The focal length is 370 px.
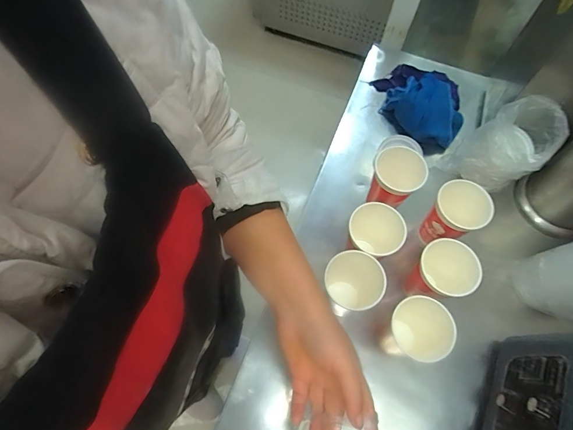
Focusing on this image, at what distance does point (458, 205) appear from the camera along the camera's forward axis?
1.863 feet

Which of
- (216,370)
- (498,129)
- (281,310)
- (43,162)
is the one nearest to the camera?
(43,162)

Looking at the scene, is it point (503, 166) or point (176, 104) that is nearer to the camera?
point (176, 104)

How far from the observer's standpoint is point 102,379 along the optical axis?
7.13 inches

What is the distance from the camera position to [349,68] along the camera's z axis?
188.4 centimetres

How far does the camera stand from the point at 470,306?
28.51 inches

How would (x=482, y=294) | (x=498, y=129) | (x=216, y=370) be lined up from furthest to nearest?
(x=216, y=370) > (x=482, y=294) > (x=498, y=129)

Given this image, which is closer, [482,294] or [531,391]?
[531,391]

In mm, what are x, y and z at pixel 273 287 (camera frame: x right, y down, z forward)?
(-12, 70, 361)

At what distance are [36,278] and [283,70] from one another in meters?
1.98

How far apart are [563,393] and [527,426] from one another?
2.61 inches

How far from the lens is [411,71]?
0.81 meters

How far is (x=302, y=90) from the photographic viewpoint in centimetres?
193.2

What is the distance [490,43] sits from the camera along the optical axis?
0.96 m

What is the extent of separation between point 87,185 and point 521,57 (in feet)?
3.33

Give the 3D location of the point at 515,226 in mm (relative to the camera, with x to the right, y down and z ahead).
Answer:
(464, 23, 755)

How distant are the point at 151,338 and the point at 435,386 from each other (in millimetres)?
522

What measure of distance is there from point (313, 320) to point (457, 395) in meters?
0.37

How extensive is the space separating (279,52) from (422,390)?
5.959 ft

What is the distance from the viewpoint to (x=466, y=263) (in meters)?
0.56

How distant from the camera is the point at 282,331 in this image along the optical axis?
0.36 m

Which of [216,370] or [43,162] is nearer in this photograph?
[43,162]

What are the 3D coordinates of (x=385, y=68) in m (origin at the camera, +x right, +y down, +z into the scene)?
(0.223, -0.331, 0.840)
